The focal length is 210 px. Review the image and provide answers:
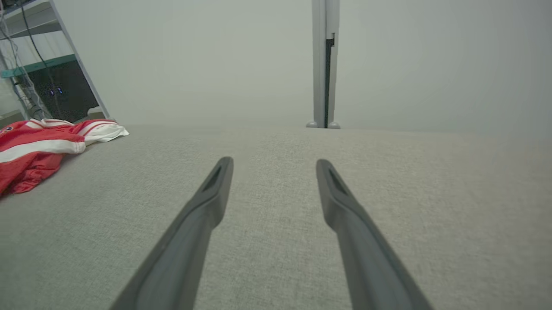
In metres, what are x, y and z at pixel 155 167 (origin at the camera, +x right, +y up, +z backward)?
(-0.189, -0.024, -0.329)

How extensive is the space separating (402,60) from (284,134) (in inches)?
15.41

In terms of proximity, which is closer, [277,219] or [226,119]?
[277,219]

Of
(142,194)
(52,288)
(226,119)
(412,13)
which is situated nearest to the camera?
(52,288)

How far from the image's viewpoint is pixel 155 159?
35.1 cm

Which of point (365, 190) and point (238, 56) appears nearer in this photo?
point (365, 190)

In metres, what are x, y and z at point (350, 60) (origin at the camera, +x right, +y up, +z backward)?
(0.205, 0.250, -0.566)

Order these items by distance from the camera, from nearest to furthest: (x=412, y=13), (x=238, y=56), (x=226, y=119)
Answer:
(x=412, y=13), (x=238, y=56), (x=226, y=119)

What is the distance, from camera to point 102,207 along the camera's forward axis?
262 mm

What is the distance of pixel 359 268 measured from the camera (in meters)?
0.062

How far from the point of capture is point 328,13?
528 millimetres

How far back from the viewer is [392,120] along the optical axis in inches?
24.30

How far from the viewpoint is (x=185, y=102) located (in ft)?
2.664

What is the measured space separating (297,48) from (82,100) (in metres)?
2.137

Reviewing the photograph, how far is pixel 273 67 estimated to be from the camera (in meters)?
0.638

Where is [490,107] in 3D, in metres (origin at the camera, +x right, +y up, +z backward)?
(0.554, 0.117, -0.517)

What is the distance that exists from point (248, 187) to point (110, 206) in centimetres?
17.8

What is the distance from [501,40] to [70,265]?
841 mm

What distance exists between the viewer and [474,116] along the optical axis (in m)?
0.540

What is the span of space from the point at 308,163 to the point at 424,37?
466 millimetres

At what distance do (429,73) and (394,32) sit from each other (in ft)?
0.461

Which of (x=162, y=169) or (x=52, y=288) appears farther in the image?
(x=162, y=169)

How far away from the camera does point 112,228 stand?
232 millimetres
